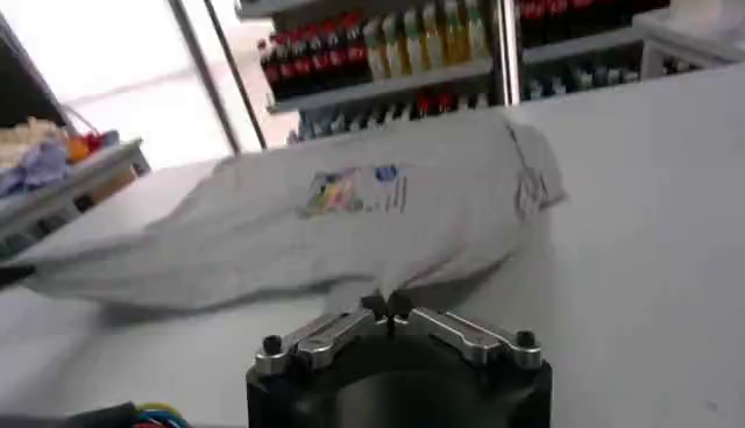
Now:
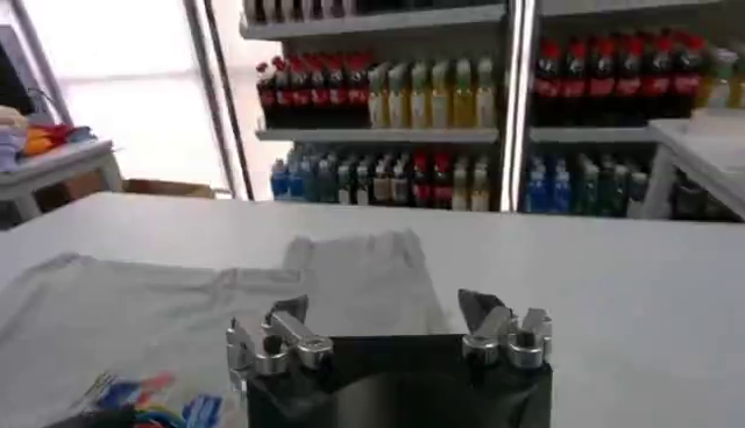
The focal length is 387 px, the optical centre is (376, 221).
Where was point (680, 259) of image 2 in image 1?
[667, 101]
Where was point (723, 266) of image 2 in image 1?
[702, 98]
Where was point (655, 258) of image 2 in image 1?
[647, 104]
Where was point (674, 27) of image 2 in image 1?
out of view
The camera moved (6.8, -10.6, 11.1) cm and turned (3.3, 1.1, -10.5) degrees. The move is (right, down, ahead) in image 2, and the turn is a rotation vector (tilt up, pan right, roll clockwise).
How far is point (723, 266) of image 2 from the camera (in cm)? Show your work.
Match in image 1: (702, 98)
Lens distortion: small
Corrected for the turn = (702, 98) rotated by (-3.3, -1.1, 10.5) degrees = (700, 182)
Disparity in y = 182 - 266 = -84 px
Pixels from centre = 182 - 221 = -39 px
Depth = (focal length · move down - pixels from centre · move ahead) / disparity = (387 · (-10.6) - (-39) · 11.1) / (-84) = (-4102.2 - (-432.9)) / (-84) = -3669.3 / (-84) = 43.7 cm
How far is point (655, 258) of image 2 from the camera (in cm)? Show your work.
Match in image 1: (647, 104)
Lens distortion: small
Corrected for the turn = (647, 104) rotated by (-3.3, -1.1, 10.5) degrees = (647, 178)
Disparity in y = 178 - 258 = -80 px
Pixels from centre = 178 - 221 = -43 px
Depth = (focal length · move down - pixels from centre · move ahead) / disparity = (387 · (-10.6) - (-43) · 11.1) / (-80) = (-4102.2 - (-477.3)) / (-80) = -3624.9 / (-80) = 45.3 cm
